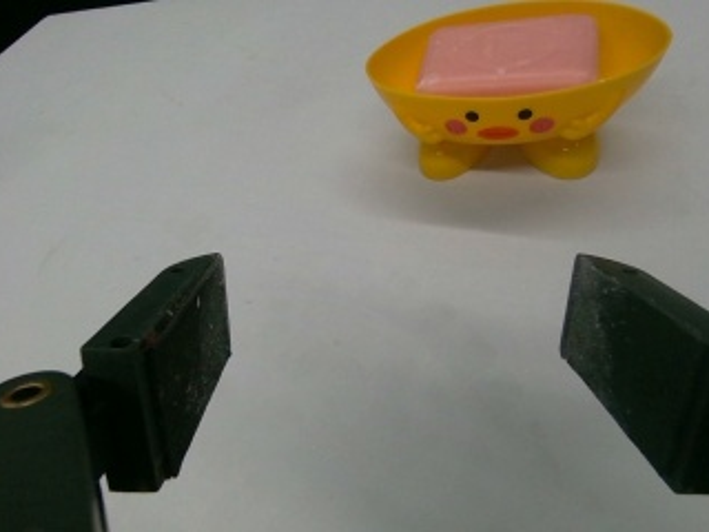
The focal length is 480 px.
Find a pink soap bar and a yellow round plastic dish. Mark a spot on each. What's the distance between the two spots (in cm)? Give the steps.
Pink soap bar: pixel (521, 56), depth ≈ 20.5 cm
Yellow round plastic dish: pixel (557, 140), depth ≈ 22.1 cm
Gap across the image ≈ 3.9 cm
Depth gap = 22.1 - 20.5 = 1.6 cm
Straight-line distance = √(gap across the image² + depth gap²) = √(3.9² + 1.6²) = 4.2 cm
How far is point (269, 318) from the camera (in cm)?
22.7
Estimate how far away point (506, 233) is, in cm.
22.0
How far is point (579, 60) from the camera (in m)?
0.195
